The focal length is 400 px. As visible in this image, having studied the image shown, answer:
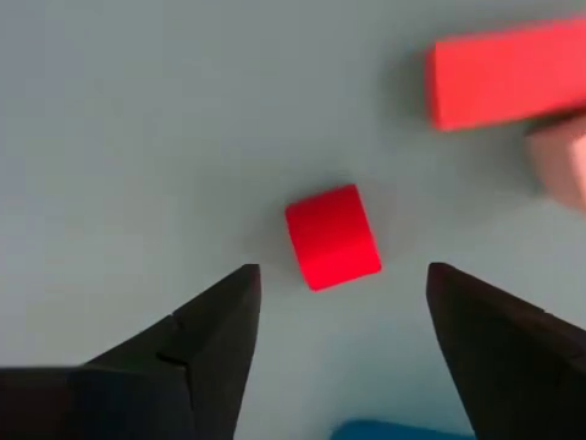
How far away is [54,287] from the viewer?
0.589 ft

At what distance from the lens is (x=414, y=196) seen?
16.1cm

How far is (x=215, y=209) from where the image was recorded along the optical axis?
0.166 m

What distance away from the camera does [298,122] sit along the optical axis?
0.509ft

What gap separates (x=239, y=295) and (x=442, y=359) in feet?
0.444

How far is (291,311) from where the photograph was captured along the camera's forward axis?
178 millimetres

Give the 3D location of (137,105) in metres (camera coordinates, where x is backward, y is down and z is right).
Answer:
(-0.156, -0.044, -0.059)

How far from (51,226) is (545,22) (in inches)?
8.28

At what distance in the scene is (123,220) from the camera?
0.169 metres

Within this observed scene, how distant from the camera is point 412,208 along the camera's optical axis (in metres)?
0.162

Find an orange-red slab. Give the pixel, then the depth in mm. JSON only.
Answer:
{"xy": [524, 70], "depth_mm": 133}

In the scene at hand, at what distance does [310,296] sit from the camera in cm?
17.5

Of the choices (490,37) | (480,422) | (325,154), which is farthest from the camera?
(325,154)

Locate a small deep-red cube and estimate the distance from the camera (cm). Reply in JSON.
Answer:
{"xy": [333, 238], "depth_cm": 14.9}

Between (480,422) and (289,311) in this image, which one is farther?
(289,311)

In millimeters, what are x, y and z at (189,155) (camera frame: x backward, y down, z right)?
(-161, -25, -41)

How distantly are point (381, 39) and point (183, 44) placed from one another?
73mm

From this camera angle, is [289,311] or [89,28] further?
[289,311]

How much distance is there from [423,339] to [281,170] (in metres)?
0.100
